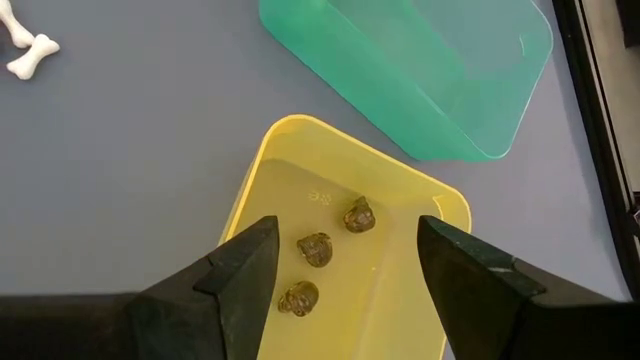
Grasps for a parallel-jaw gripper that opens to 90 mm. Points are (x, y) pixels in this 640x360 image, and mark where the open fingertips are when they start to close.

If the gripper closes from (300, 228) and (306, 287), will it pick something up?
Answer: No

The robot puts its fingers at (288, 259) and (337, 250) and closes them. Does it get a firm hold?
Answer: Yes

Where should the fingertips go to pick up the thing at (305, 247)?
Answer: [[283, 246], [339, 246]]

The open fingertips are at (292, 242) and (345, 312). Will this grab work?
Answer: No

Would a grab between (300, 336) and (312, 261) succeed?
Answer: No

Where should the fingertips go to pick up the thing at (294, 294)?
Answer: [[292, 268], [311, 323]]

